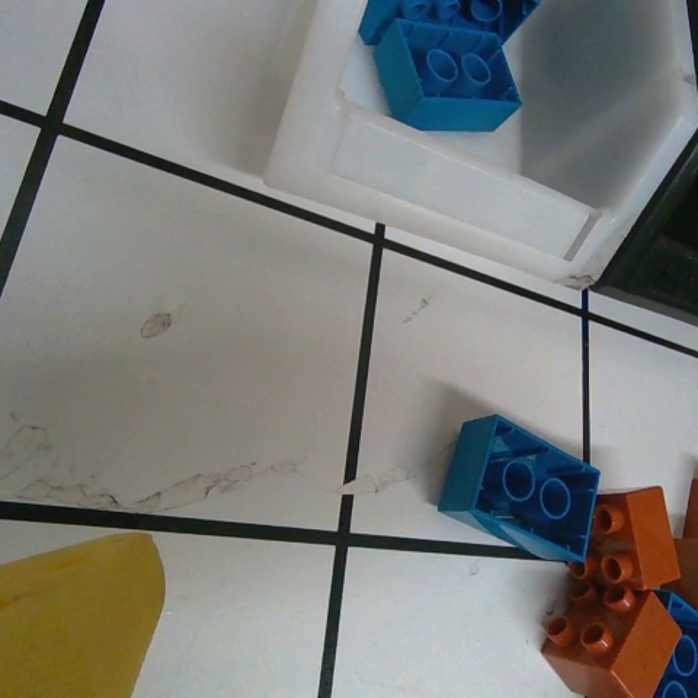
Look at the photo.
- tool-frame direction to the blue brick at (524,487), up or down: down
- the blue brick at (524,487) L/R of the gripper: right
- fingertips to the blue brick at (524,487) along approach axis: 3.1 inches
